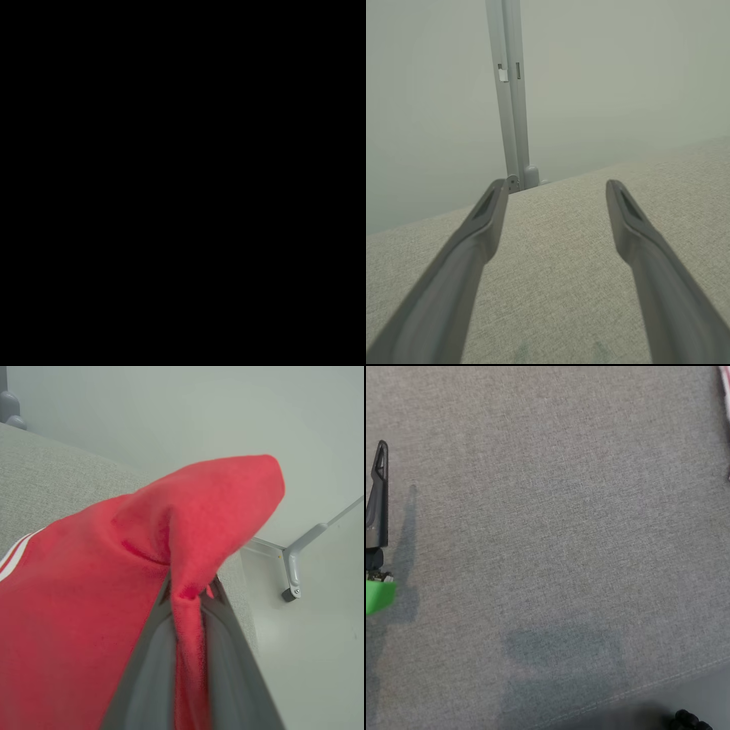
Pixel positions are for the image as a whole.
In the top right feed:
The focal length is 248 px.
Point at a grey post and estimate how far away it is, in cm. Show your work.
Pixel: (509, 91)
Edges: (496, 96), (525, 93)
Size in the image = sqrt((525 - 496)**2 + (96 - 93)**2) = 29 px
Physical size ~ 6.9 cm
Depth = focal length * physical size / size in the image = 248 * 6.9 / 29 = 59.0 cm
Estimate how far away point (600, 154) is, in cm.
76.0
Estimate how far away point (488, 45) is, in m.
0.49
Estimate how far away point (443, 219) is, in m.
0.29
